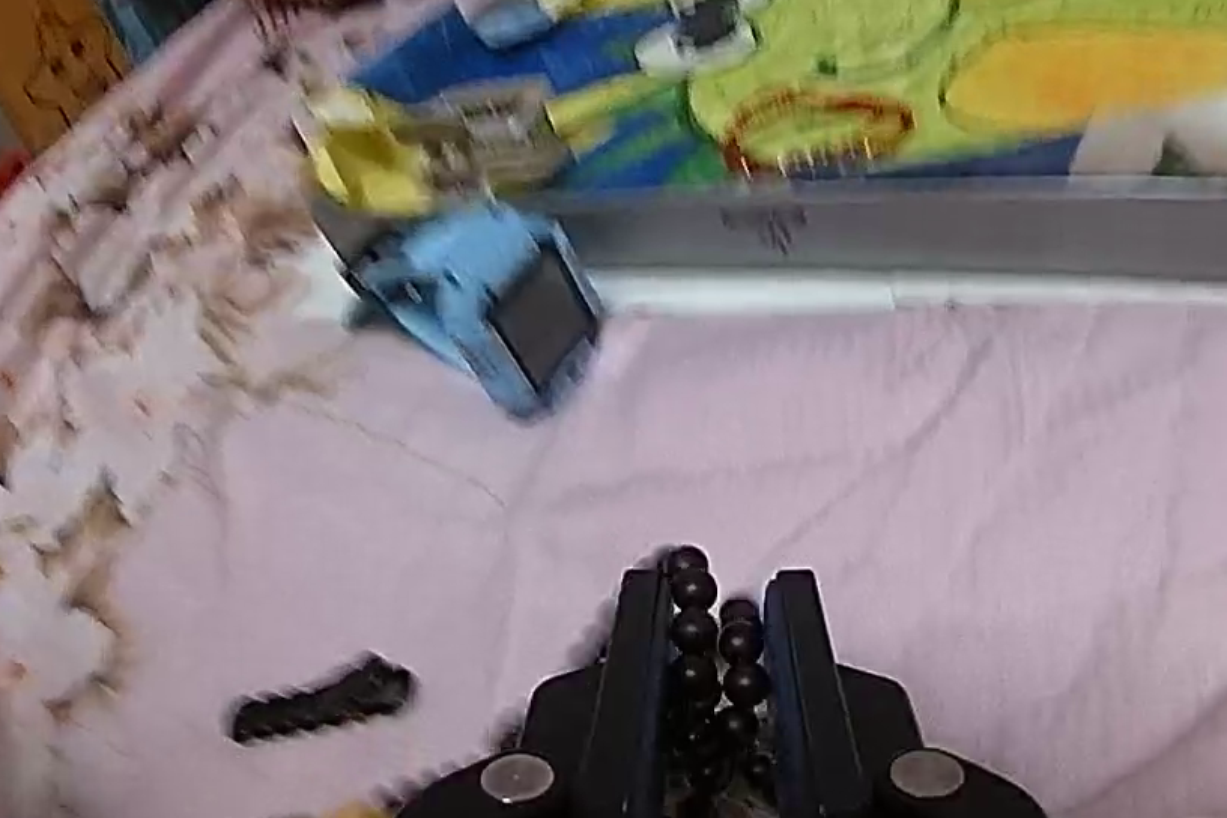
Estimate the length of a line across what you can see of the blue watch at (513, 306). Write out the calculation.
Physical size ≈ 6.2 cm
Edge pixels: (419, 224), (583, 367)
Size in pixels = √((583 − 419)² + (367 − 224)²) = 218 px
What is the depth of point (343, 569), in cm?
22.7
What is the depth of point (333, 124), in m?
0.318
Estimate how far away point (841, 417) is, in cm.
21.5
